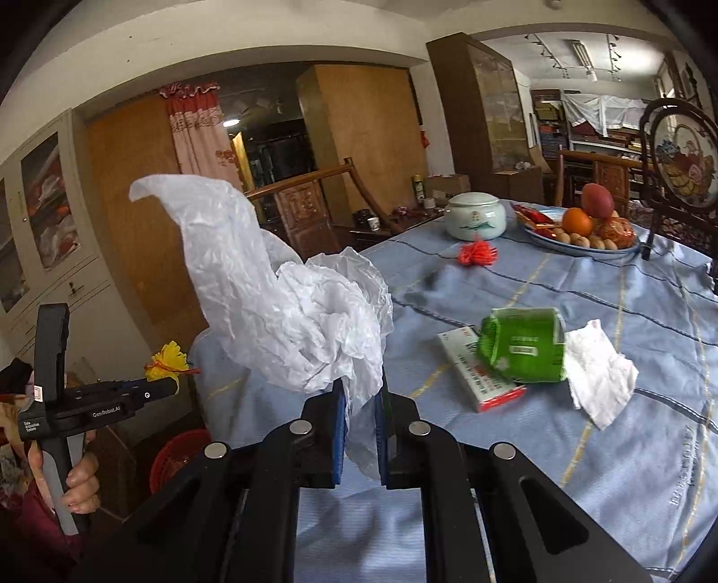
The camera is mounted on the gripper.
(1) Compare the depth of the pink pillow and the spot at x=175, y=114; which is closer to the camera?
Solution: No pink pillow visible
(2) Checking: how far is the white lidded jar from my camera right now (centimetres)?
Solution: 48.9
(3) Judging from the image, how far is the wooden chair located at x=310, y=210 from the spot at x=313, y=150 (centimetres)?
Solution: 144.7
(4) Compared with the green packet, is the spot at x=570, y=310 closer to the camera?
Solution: No
